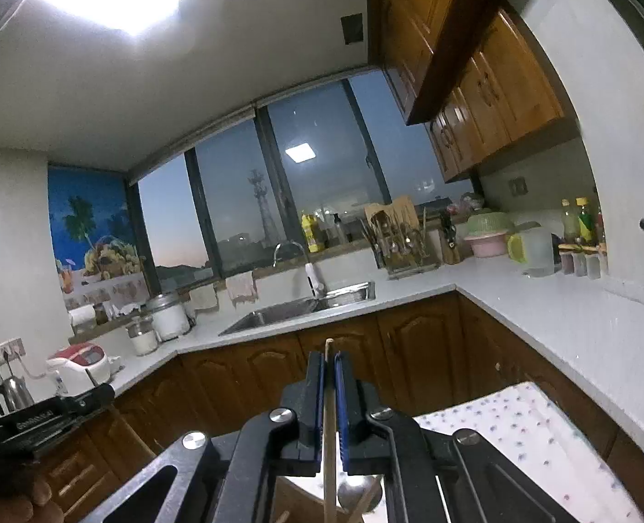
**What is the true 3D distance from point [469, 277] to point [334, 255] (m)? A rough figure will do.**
0.83 m

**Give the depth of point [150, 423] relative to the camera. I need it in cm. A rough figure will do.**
96 cm

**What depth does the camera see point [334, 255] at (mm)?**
1684 mm

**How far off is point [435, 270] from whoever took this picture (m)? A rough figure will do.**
1.43 m

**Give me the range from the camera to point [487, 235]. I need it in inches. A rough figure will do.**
50 in

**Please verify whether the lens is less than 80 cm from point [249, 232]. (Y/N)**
N

